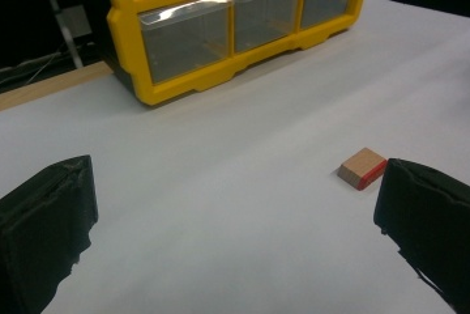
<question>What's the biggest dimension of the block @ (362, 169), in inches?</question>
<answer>I'd put the block @ (362, 169) at 1.5 inches.</answer>
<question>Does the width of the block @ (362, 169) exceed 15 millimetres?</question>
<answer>Yes.</answer>
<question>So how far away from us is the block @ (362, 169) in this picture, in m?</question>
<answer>I'd say 0.238 metres.</answer>
